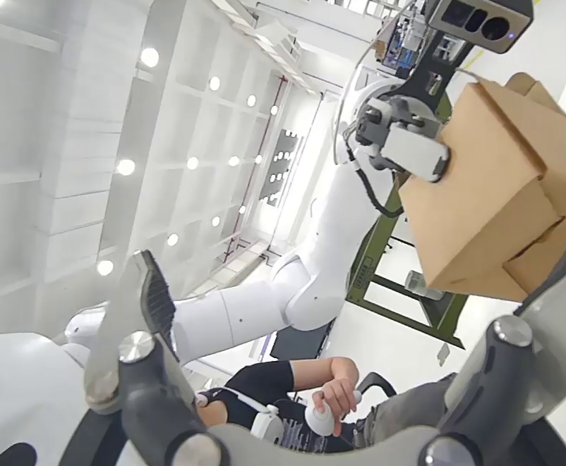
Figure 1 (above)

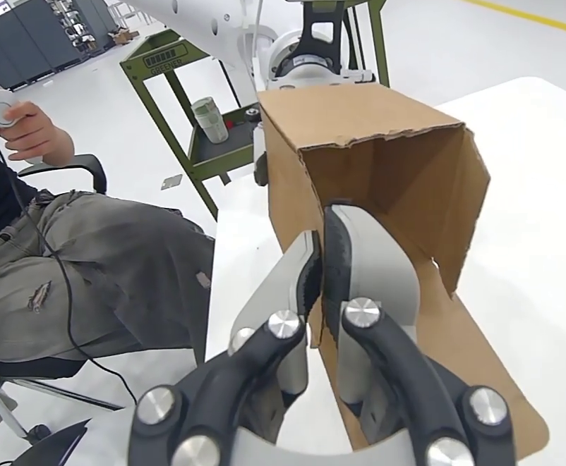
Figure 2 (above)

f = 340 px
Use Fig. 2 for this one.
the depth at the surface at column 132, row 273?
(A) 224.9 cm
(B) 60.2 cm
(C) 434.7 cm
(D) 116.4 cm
B

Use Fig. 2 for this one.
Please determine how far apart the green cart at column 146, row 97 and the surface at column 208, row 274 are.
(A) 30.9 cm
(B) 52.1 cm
B

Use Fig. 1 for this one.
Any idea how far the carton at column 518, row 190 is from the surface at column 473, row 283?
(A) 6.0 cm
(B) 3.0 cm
A

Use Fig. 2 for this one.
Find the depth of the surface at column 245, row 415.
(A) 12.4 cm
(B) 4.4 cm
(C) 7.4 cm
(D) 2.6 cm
C

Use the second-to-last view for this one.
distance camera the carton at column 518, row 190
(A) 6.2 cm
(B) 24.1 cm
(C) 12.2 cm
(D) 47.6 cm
C

